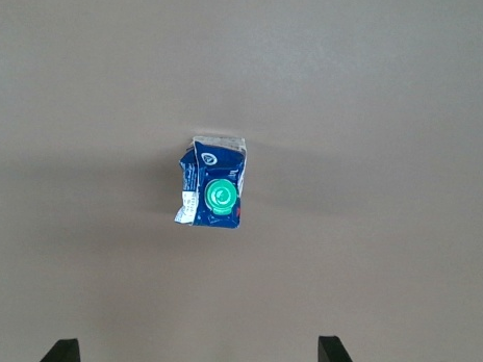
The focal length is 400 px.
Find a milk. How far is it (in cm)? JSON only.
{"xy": [214, 190], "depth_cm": 39.7}
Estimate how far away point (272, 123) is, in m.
0.580
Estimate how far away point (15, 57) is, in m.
0.566
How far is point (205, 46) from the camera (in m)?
0.558
